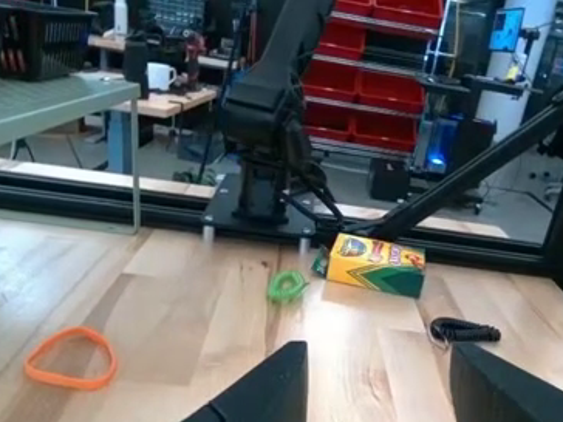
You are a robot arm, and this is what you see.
Operator: At what distance from the camera does the box at (379,266) appear? Give it in centimeters. Round it. Write numbers in words.
Robot: Fifty centimetres.
Operator: What would a ruler say the box at (379,266) is, lengthwise? Give it in centimeters. Round it. Write numbers in words.
Robot: Ten centimetres.
